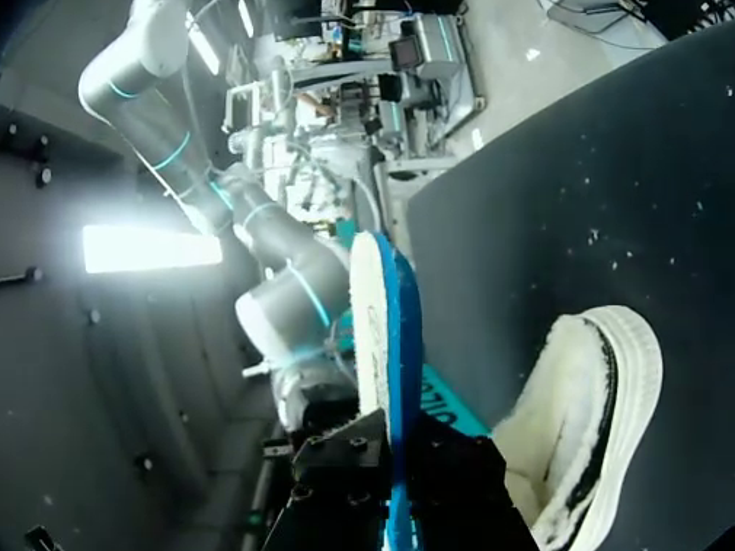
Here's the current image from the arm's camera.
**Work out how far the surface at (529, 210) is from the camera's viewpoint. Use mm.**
Close to 243mm.

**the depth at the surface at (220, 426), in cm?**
It's about 376.5cm away.

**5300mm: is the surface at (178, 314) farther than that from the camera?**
No

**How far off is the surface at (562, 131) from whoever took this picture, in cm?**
17.6cm, roughly.

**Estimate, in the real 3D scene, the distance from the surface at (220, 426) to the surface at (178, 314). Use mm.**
Estimated: 1779mm.

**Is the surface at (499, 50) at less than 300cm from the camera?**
Yes

